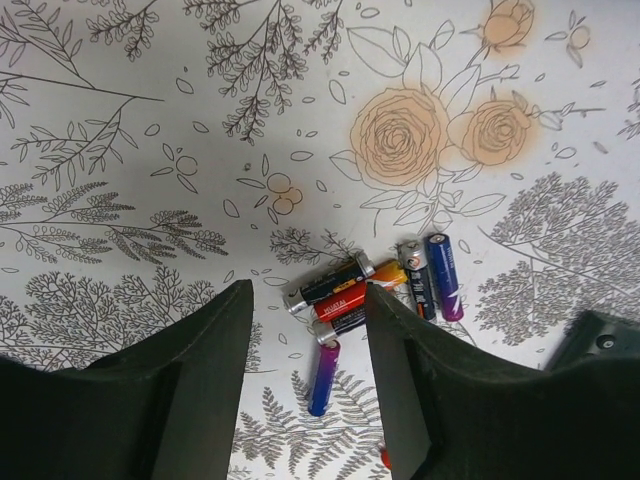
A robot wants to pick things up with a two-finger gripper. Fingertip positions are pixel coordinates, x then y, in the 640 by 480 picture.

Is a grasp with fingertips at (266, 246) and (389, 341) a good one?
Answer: Yes

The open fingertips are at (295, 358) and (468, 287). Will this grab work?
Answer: Yes

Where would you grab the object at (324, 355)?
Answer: [[297, 255], [373, 330]]

